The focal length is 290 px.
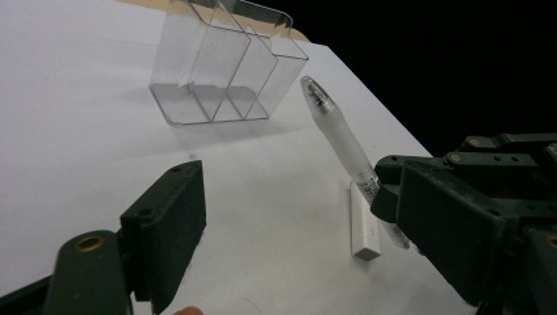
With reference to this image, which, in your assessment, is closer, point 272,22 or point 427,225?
point 427,225

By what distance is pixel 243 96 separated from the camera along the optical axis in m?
0.280

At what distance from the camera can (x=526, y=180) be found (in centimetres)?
16.1

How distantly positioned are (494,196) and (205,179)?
202 millimetres

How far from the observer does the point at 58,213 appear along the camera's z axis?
0.169 meters

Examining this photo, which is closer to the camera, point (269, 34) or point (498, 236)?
point (498, 236)

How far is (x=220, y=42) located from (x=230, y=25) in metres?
0.046

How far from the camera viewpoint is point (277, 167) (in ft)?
0.967

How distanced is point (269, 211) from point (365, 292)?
10.8cm

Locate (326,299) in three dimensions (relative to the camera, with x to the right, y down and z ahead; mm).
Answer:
(38, 111, 221)

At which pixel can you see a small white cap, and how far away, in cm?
(364, 227), 26.6 cm

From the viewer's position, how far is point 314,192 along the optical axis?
11.72 inches

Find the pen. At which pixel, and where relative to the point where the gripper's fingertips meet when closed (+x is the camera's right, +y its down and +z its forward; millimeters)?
(338, 134), offset (17, -18, 12)

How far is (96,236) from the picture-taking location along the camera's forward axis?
0.064 metres

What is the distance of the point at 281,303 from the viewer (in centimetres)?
20.1

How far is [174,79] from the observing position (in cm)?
23.9

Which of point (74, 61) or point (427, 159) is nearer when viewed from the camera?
point (427, 159)

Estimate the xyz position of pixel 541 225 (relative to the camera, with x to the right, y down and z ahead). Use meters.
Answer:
(0.118, 0.030, 0.127)

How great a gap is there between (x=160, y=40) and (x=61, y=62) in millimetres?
88
